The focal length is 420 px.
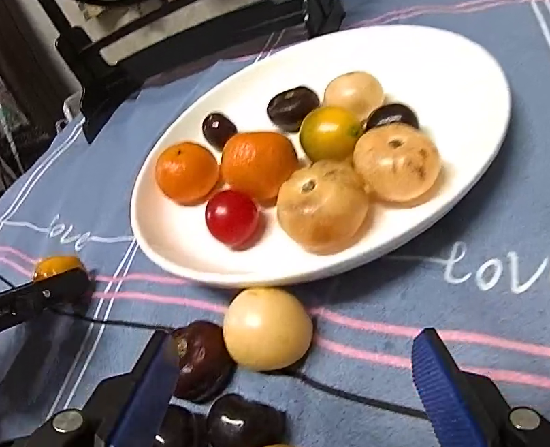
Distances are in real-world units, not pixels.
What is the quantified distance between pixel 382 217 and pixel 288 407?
0.10 metres

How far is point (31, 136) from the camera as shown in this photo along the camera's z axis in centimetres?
152.1

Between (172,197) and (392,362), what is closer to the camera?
(392,362)

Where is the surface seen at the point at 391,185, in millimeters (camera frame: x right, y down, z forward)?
(55, -18, 193)

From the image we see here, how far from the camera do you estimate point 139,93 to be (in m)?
0.55

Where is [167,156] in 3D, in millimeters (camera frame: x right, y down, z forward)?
(-74, -46, 279)

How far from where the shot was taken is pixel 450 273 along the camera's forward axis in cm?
17.4

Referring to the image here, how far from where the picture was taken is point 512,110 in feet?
0.71

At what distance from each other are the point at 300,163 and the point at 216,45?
0.28 metres

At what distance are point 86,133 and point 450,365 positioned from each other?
1.816ft

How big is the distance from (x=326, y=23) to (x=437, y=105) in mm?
202

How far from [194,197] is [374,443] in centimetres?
19.7

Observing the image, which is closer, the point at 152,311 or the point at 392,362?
the point at 392,362

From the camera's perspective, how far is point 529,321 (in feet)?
0.46

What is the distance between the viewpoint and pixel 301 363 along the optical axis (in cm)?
17.9

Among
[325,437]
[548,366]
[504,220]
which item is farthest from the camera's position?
[504,220]

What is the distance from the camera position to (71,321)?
0.28 metres

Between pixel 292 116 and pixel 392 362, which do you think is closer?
pixel 392 362

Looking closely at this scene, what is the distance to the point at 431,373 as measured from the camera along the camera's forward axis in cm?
9.8

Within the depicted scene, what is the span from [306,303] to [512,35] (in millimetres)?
256

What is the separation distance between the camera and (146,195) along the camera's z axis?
0.28m

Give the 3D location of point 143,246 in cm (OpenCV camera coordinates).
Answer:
(-7.5, 1.3, 23.1)

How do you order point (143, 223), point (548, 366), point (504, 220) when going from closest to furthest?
point (548, 366), point (504, 220), point (143, 223)
